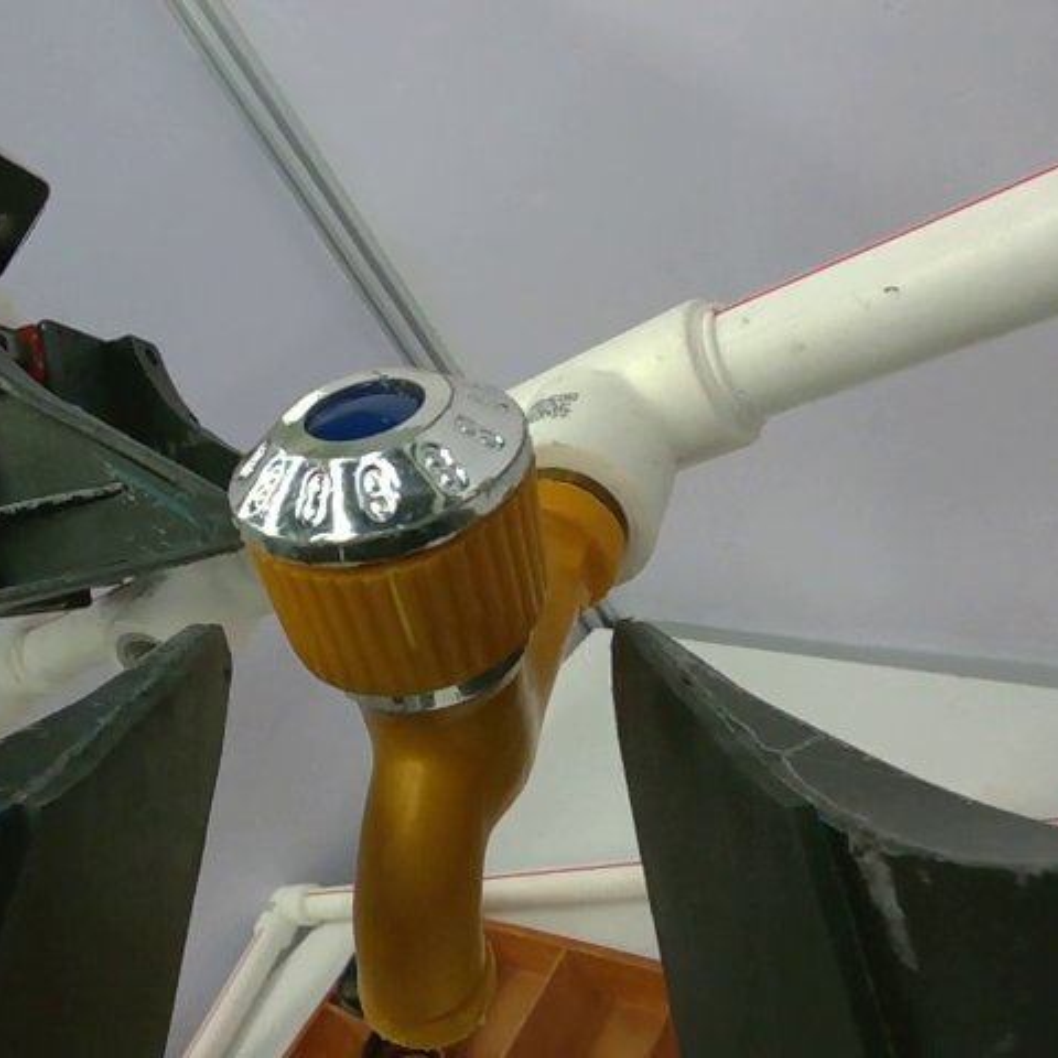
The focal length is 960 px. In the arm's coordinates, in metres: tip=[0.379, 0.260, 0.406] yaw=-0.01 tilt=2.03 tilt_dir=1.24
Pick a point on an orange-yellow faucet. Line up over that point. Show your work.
Orange-yellow faucet: at (435, 552)
Going straight down, the gripper lands: below the picture
Gap right in the picture ~ 0.017 m
Gap up in the picture ~ -0.035 m (as if seen from straight overhead; perspective puts the point's pixel above the landing spot)
Picture right, in the arm's axes = (cos(yaw), sin(yaw)) = (cos(-0.01), sin(-0.01)) = (1.000, -0.010)
Picture up, in the arm's axes = (-sin(yaw), cos(yaw)) = (0.010, 1.000)
Move = gap right * picture right + gap up * picture up = 0.017 * (1.000, -0.010) + (-0.035) * (0.010, 1.000) = (0.017, -0.035) m
Target = tip + move = (0.379, 0.260) + (0.017, -0.035) = (0.396, 0.225) m
Distance to move = sqrt(0.017**2 + (-0.035)**2) = 0.039 m
Lined up before the move (within 0.02 m)? 0.039 >= 0.02, so no
